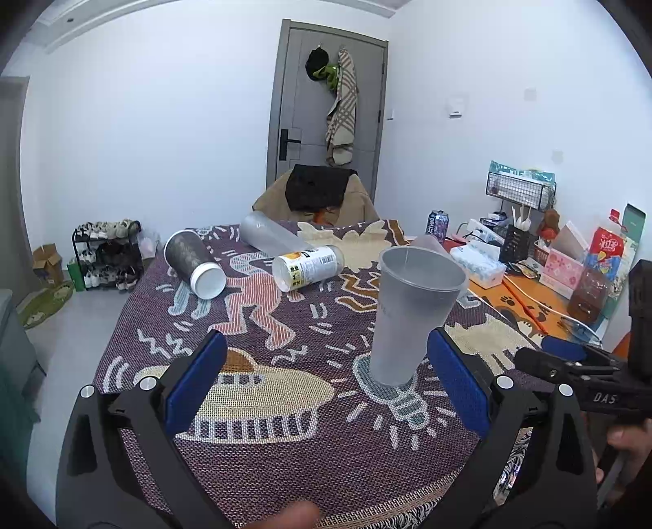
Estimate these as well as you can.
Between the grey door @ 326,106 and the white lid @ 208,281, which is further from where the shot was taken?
grey door
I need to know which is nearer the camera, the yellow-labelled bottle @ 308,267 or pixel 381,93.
yellow-labelled bottle @ 308,267
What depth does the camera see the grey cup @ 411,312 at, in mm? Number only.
200
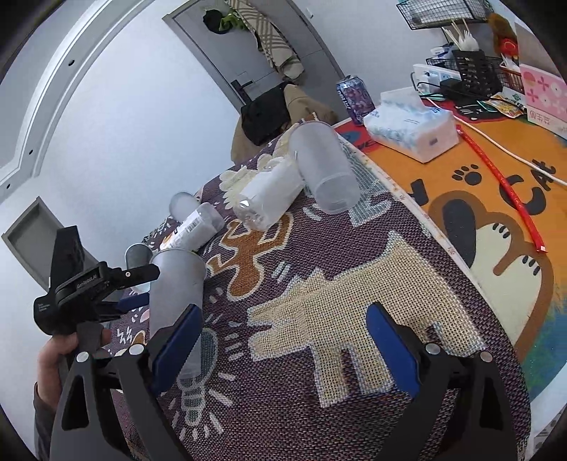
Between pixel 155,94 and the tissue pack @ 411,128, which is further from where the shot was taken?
pixel 155,94
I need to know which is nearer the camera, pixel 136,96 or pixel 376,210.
pixel 376,210
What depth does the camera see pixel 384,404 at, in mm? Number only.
101
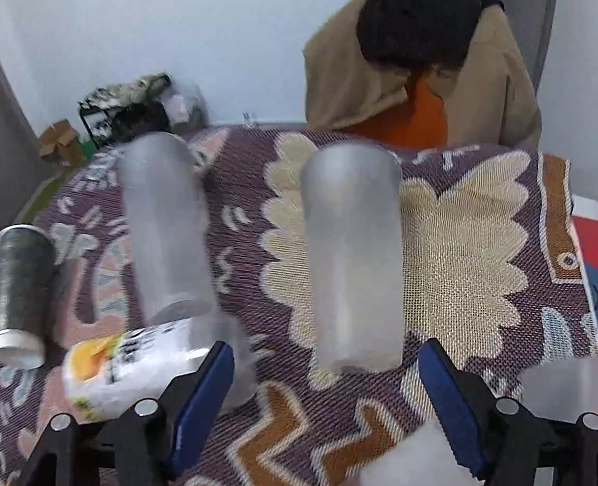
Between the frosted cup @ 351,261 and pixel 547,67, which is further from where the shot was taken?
pixel 547,67
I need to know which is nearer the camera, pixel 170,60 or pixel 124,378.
pixel 124,378
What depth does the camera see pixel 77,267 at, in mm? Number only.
311
